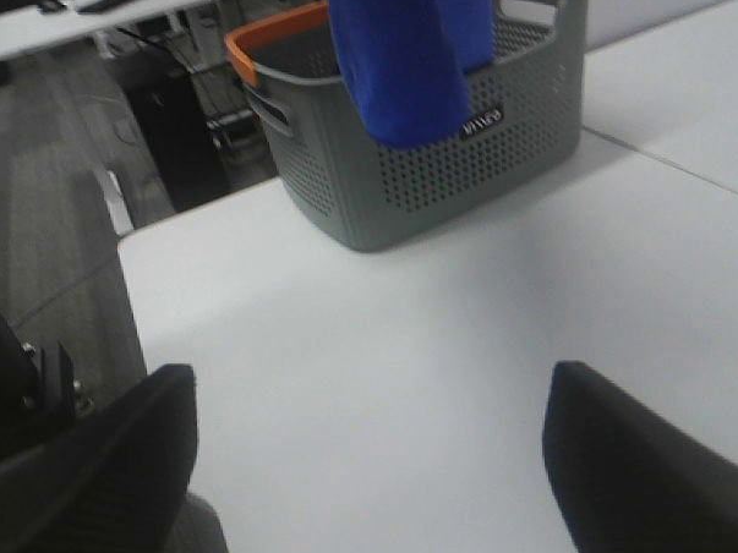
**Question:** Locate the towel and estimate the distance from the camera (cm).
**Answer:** [402, 49], 33.5 centimeters

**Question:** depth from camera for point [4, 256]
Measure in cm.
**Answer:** 211.5

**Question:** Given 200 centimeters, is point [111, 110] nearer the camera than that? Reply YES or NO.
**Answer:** NO.

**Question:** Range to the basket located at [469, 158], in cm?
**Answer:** 60.6

